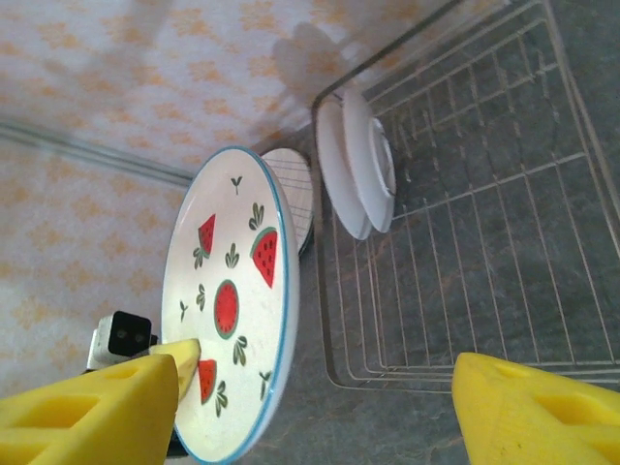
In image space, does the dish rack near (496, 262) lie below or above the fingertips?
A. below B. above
B
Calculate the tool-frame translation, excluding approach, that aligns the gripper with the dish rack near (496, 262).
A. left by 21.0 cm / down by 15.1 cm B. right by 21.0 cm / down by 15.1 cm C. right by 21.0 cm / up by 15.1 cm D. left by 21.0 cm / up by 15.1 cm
B
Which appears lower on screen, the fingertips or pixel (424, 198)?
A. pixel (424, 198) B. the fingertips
B
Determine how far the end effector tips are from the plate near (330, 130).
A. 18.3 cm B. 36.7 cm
B
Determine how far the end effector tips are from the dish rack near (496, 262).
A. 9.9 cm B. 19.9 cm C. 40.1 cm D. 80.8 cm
C
